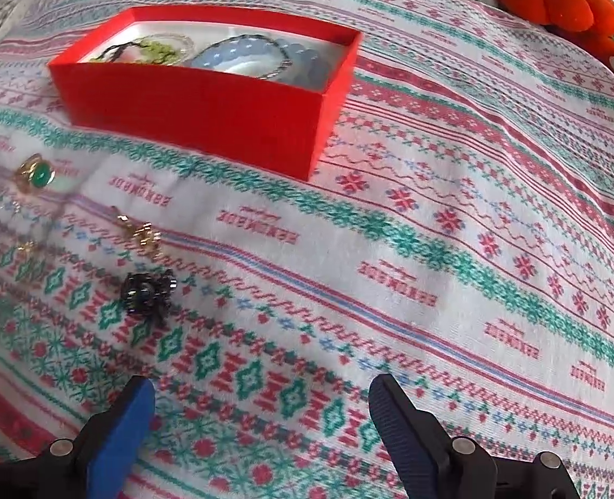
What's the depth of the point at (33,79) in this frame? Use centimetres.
19 cm

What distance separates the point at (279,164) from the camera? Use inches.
7 in

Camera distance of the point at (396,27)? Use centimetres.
28 cm

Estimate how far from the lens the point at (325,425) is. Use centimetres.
11 cm

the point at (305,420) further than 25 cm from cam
Nope

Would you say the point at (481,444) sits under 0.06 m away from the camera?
Nope

